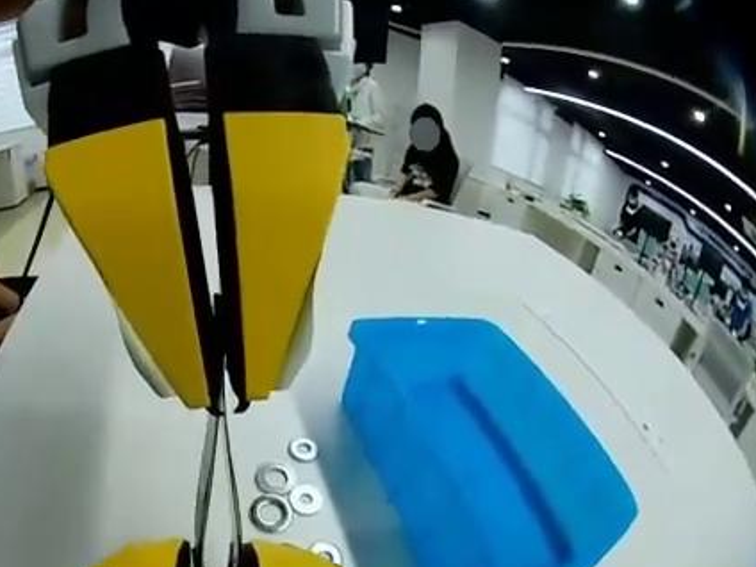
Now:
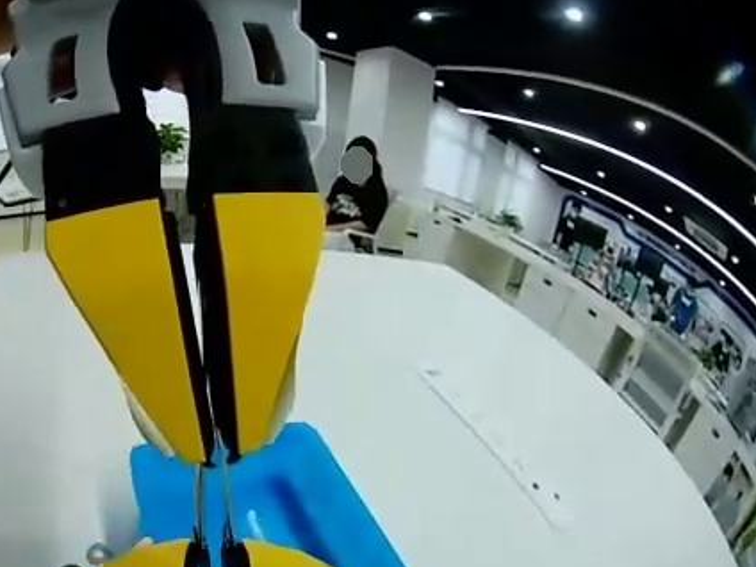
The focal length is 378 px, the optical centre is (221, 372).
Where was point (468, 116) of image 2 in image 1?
[534, 96]
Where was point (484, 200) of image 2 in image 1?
[552, 183]
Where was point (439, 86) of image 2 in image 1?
[505, 63]
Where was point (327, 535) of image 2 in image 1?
[515, 431]
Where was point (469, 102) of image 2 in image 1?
[535, 81]
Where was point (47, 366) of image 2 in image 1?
hidden
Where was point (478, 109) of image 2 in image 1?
[544, 89]
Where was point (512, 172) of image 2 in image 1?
[578, 155]
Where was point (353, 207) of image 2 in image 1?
[426, 177]
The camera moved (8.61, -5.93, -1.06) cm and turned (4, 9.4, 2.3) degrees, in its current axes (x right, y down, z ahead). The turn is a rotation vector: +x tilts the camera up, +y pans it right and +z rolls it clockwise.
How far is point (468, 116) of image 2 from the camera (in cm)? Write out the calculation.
In image 1: (534, 96)
Lens distortion: too large to triangulate
Depth: about 335.6 cm
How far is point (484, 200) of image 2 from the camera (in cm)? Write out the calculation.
In image 1: (552, 183)
Lens distortion: too large to triangulate
Depth: about 407.6 cm
